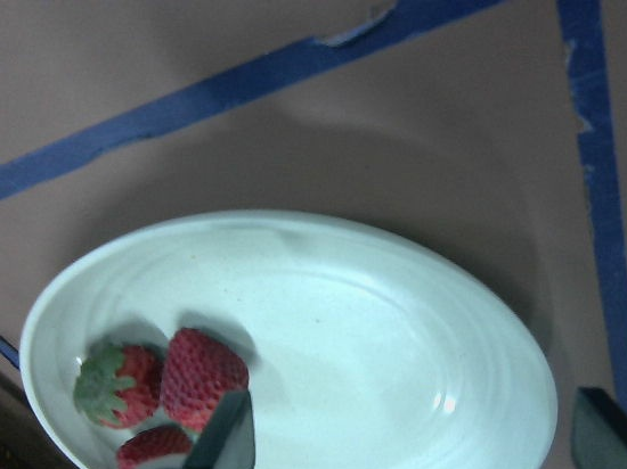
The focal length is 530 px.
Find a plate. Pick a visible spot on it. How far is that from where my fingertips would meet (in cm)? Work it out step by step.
Where the fingertips would meet: at (412, 400), depth: about 15.9 cm
Plate: at (404, 397), depth: about 22.3 cm
Forward = object depth - fingertip depth = 22.3 - 15.9 = 6.4 cm
Right of the fingertips: about 0.1 cm
Down from the fingertips: about 1.4 cm
Distance = sqrt(forward^2 + right^2 + down^2) = sqrt(6.4^2 + 0.1^2 + 1.4^2) = 6.6 cm
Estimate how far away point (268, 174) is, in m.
0.162
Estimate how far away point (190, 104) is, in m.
0.149
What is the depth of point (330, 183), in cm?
16.3
